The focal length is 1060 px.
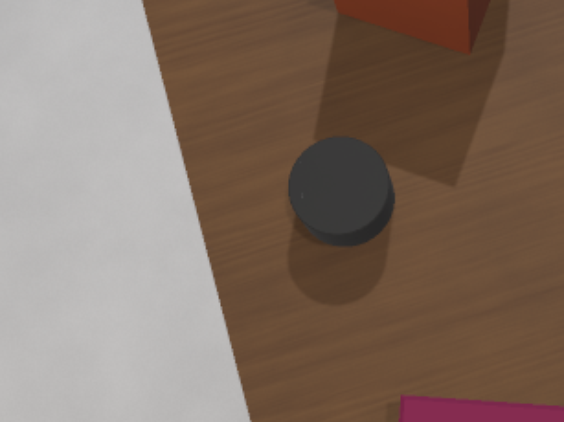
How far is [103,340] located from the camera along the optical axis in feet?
1.299

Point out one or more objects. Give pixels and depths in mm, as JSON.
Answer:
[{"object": "cylinder", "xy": [342, 191], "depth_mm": 369}]

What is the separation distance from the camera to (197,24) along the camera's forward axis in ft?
1.369

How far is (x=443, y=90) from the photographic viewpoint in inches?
15.48

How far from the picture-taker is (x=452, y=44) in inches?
15.40

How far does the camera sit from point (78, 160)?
0.414 m
